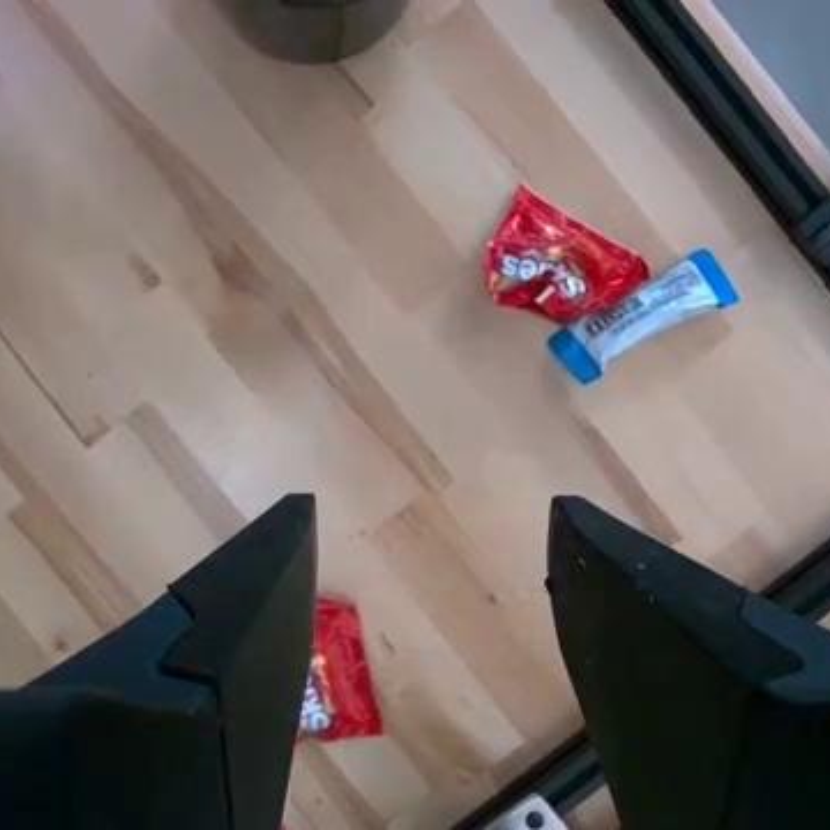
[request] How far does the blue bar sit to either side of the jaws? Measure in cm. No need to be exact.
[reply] right by 12 cm
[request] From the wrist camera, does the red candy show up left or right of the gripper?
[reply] right
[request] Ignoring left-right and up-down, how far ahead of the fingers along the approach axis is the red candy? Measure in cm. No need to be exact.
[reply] 29 cm
